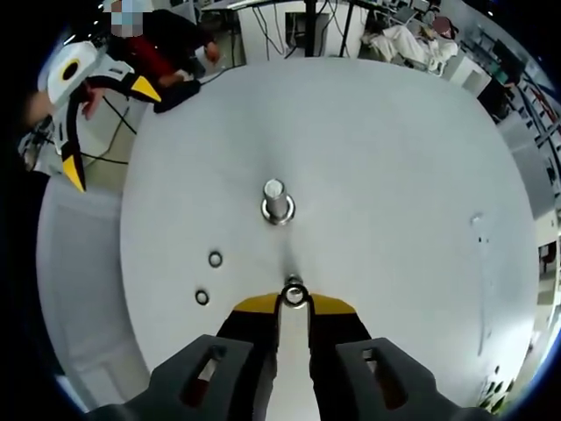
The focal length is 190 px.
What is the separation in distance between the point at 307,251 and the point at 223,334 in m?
0.146

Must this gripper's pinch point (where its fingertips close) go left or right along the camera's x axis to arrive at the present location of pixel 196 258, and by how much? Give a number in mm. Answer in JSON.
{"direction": "left", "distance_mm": 112}

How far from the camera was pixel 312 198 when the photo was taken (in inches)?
8.51

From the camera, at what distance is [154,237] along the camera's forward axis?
20.6cm

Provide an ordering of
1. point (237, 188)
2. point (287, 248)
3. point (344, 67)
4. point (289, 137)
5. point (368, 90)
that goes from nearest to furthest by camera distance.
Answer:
point (287, 248)
point (237, 188)
point (289, 137)
point (368, 90)
point (344, 67)

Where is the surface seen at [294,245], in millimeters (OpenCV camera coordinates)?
(7, 34, 201)

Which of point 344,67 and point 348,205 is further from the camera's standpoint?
point 344,67

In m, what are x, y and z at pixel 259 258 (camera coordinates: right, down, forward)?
(-0.030, 0.048, 0.198)

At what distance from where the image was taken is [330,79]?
287 mm

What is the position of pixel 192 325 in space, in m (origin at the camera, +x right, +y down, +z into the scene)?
(-0.115, 0.135, 0.174)

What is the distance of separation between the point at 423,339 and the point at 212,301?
0.283 m

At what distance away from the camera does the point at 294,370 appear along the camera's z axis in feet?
0.519

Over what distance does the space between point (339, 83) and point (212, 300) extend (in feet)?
1.339

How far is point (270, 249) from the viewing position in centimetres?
20.0

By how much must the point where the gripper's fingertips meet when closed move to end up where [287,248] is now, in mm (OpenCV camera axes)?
(-3, -24, 75)

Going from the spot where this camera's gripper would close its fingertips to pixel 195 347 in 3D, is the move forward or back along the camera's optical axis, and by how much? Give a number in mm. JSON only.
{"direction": "back", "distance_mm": 76}

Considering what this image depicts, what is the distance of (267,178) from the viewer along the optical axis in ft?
0.738

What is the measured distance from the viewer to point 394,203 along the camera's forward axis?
0.697ft

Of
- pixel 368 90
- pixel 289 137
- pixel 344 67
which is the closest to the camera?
pixel 289 137

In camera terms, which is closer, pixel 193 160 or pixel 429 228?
pixel 429 228

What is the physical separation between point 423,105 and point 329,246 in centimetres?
38.9

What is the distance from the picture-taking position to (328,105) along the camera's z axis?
0.263 m

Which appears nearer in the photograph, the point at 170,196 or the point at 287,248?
the point at 287,248

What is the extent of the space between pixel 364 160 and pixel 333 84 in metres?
0.179

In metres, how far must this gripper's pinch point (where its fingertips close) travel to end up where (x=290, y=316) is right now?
0.072

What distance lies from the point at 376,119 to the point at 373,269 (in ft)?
0.773

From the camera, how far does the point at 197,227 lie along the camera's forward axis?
209 mm
